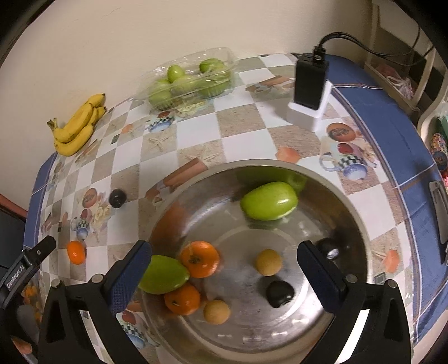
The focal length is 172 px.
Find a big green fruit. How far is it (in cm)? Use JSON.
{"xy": [268, 204], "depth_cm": 15.3}
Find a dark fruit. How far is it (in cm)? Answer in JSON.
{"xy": [280, 294], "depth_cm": 12.8}
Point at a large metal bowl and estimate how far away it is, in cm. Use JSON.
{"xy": [359, 224], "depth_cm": 12.3}
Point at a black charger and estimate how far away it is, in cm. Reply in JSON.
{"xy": [311, 81], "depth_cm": 15.1}
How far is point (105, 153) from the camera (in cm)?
28.5
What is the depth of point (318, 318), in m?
0.12
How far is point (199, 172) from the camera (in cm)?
21.8
